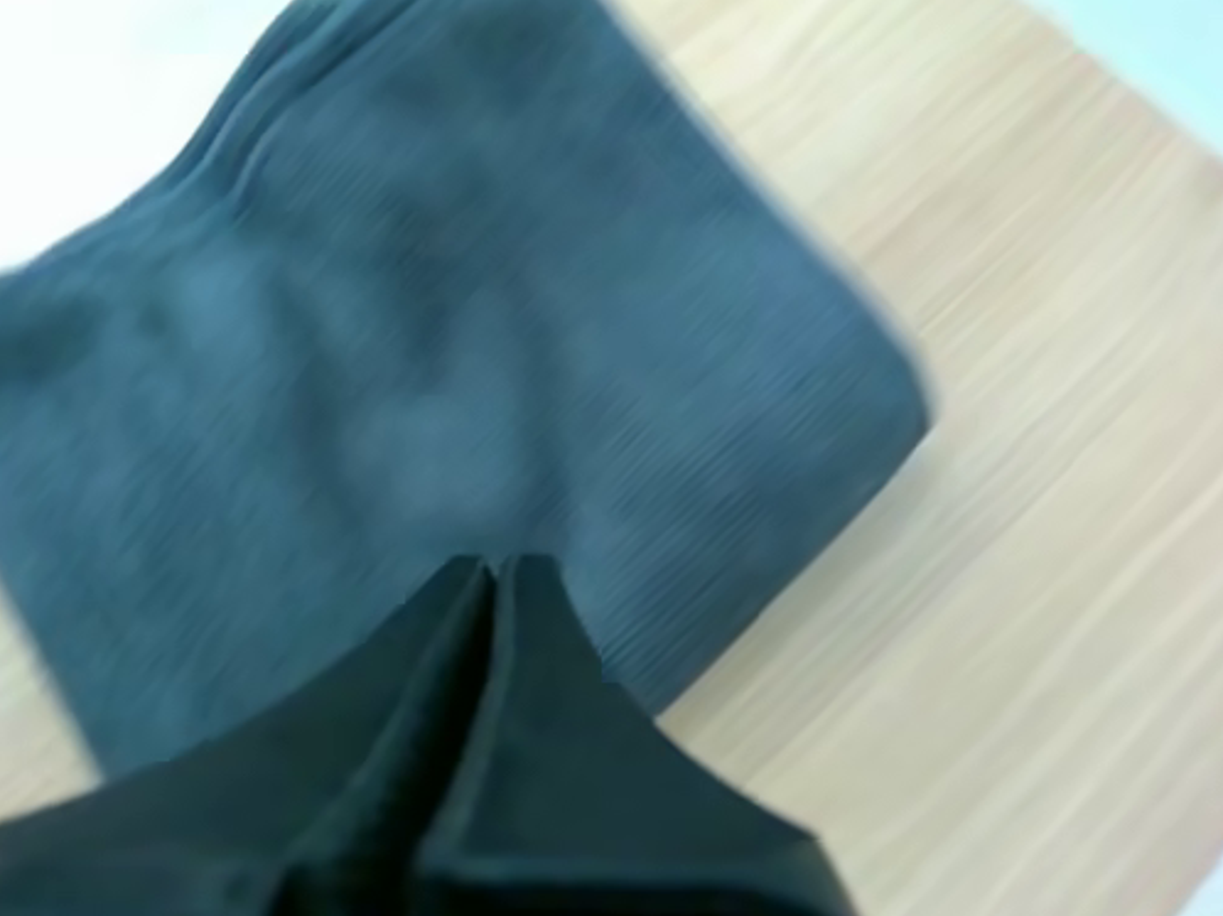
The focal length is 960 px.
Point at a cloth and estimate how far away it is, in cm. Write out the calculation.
Position in the image: (445, 298)
Endpoints: (60, 688), (724, 157)
Apparent span = √((724 - 60)² + (688 - 157)²) = 850 px
Real span ≈ 20.1 cm
Depth = focal length × real span / apparent span = 960 × 20.1 / 850 = 22.7 cm
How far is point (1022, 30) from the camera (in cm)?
29.9
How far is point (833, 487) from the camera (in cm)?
22.8
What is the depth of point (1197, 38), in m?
0.293
